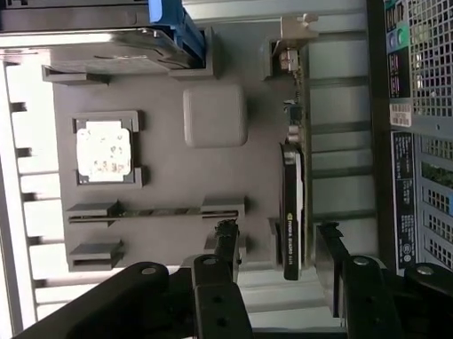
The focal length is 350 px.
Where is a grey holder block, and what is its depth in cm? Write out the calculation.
Location: (91, 256)
Opposite edges: (95, 243), (97, 270)
Span in the image = sqrt((97 - 95)**2 + (270 - 243)**2) = 27 px
Physical span ~ 2.3 cm
Distance from the camera = focal length * physical span / span in the image = 350 * 2.3 / 27 = 29.8 cm
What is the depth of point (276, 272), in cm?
31.6
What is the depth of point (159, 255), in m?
0.30
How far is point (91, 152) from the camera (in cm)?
28.3
